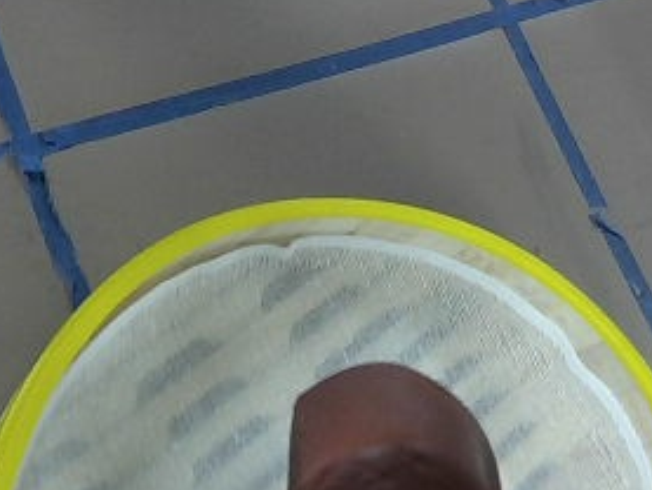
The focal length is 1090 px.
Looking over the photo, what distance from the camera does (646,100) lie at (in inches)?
21.44

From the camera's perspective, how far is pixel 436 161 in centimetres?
49.1

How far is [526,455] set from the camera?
35.9cm

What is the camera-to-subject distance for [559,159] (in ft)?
1.689

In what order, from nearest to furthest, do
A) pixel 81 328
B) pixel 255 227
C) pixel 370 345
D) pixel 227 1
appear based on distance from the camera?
pixel 81 328 < pixel 255 227 < pixel 370 345 < pixel 227 1

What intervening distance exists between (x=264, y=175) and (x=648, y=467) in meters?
0.196

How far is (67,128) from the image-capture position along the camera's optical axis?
43.6 centimetres

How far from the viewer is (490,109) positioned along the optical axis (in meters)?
0.511

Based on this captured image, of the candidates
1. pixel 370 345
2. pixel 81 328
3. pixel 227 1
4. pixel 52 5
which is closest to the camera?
pixel 81 328

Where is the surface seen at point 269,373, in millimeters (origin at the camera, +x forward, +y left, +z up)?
(340, 18, -40)

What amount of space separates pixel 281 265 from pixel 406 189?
14.3 cm

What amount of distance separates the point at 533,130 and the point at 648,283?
8.9 cm

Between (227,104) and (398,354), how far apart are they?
0.159 m

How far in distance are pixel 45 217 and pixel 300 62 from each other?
0.442 ft

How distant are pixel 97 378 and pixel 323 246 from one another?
0.272 ft

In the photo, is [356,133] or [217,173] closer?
[217,173]

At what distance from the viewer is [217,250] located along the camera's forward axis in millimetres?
329

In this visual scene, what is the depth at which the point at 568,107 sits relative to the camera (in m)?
0.527

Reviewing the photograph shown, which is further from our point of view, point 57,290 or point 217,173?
point 217,173

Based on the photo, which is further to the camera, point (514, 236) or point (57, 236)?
point (514, 236)

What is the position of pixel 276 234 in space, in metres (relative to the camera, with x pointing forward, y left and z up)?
(0.335, 0.015, 0.003)

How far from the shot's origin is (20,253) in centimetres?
41.4

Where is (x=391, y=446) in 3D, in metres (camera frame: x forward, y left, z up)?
(0.159, -0.010, -0.029)
